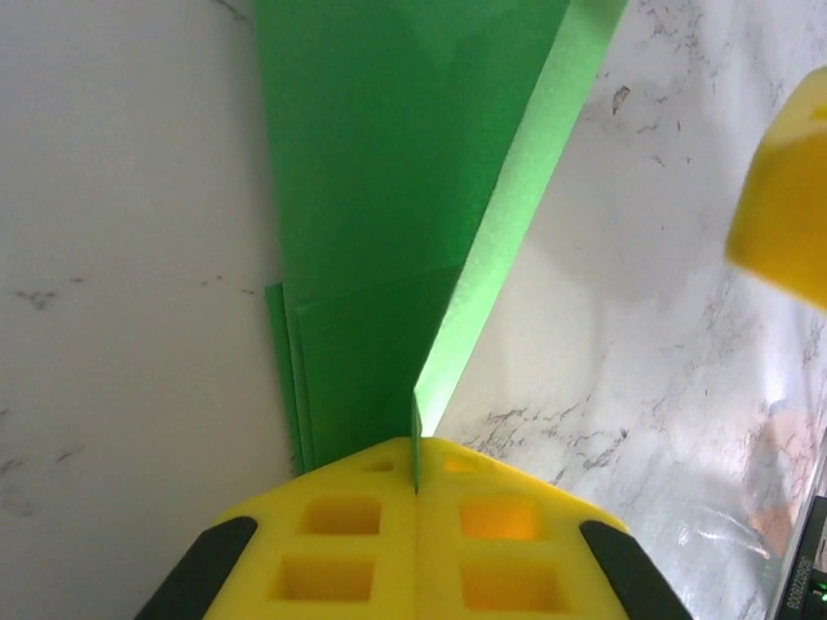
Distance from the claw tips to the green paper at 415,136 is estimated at 0.06 m.
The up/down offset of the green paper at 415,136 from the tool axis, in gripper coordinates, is 0.05 m up.
